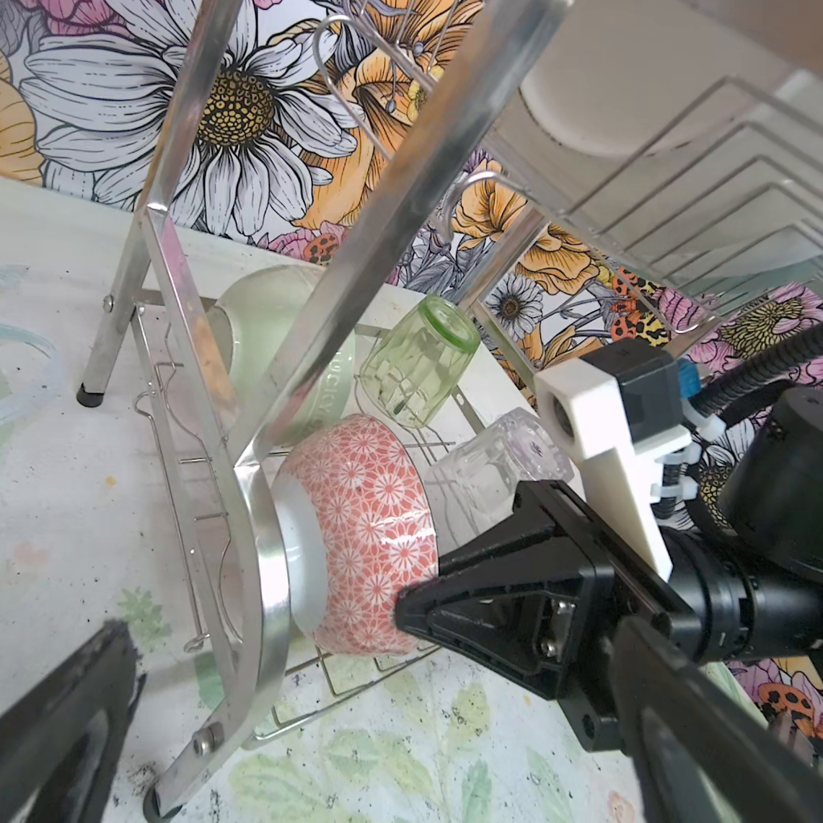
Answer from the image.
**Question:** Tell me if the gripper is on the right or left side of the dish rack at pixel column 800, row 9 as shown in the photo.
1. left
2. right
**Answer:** 1.

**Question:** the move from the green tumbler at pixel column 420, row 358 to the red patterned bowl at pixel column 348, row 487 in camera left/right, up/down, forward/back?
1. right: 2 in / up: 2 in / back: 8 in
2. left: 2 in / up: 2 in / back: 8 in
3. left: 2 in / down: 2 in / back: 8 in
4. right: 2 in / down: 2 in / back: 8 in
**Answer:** 3.

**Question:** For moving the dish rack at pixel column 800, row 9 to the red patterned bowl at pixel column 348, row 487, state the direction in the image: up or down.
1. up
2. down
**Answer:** 2.

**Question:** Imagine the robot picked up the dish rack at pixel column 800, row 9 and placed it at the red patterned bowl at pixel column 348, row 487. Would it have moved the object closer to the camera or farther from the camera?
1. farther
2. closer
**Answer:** 1.

